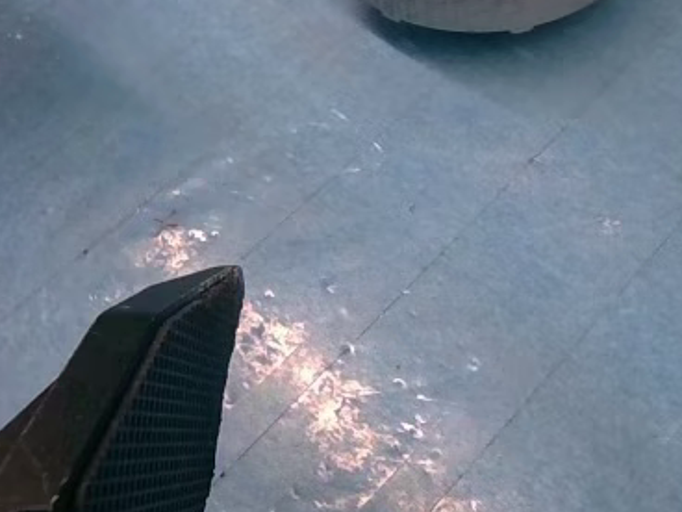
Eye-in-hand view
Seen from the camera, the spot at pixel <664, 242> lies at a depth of 6.8 inches.
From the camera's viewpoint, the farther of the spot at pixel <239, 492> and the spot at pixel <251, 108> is the spot at pixel <251, 108>.
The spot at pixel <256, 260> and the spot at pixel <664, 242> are 4.0 inches apart.
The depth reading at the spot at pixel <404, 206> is 7.5 inches.
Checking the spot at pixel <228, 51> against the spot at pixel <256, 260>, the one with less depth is the spot at pixel <256, 260>.
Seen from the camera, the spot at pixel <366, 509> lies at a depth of 6.2 inches.
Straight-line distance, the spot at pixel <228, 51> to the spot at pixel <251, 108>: 1.0 inches.
